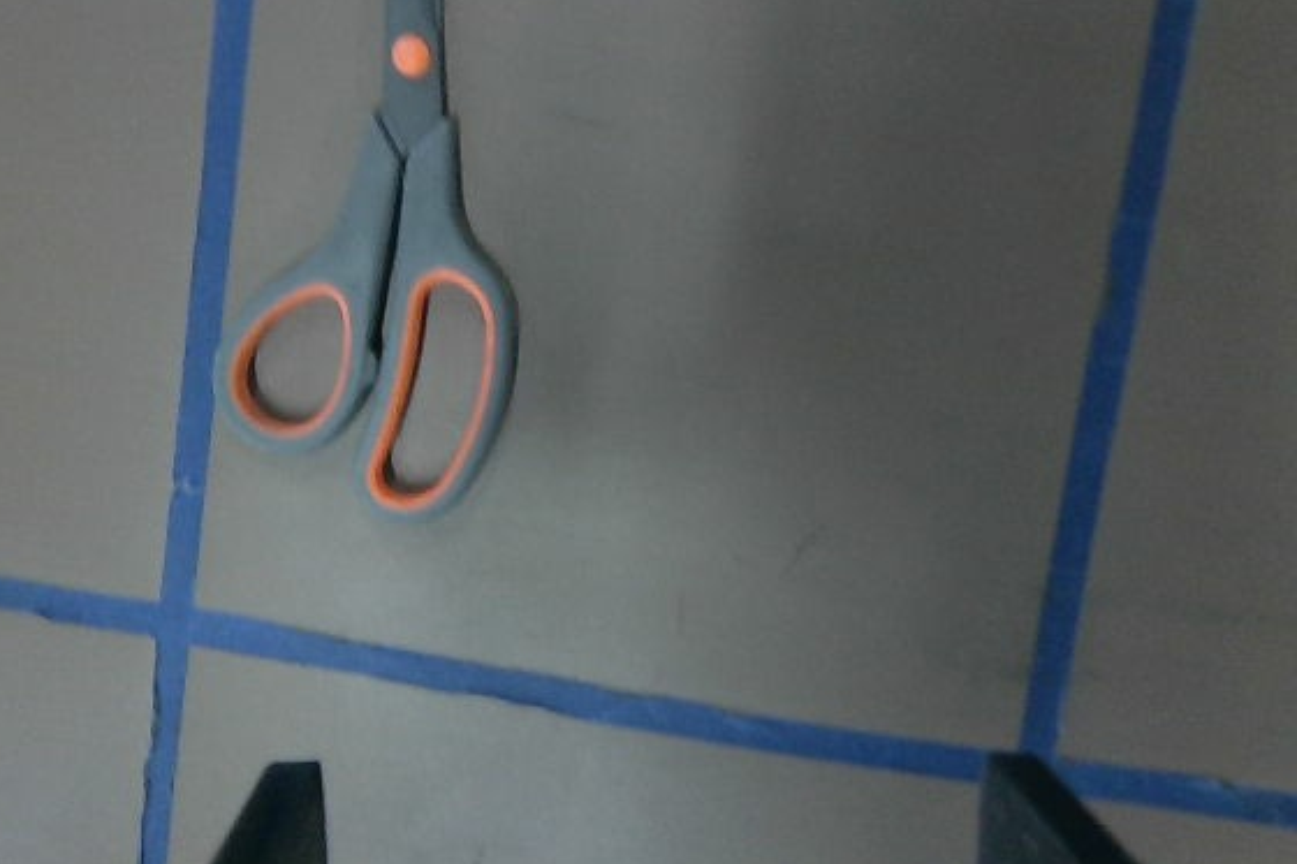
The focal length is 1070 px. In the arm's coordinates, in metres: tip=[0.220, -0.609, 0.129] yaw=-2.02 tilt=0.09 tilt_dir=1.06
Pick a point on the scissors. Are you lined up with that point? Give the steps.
Scissors: at (404, 244)
Going straight down, the gripper lands at: (652, 563)
Error right in the image ~ -0.065 m
Error up in the image ~ 0.086 m
Image right, in the arm's axes = (cos(yaw), sin(yaw)) = (cos(-2.02), sin(-2.02)) = (-0.434, -0.901)
Image up, in the arm's axes = (-sin(yaw), cos(yaw)) = (0.901, -0.434)
Move = error right * image right + error up * image up = -0.065 * (-0.434, -0.901) + 0.086 * (0.901, -0.434) = (0.106, 0.021) m
New position = tip + move = (0.220, -0.609) + (0.106, 0.021) = (0.326, -0.588) m
Distance to move = sqrt(0.106**2 + 0.021**2) = 0.108 m
Lined up (within 0.02 m)? 0.108 >= 0.02, so no
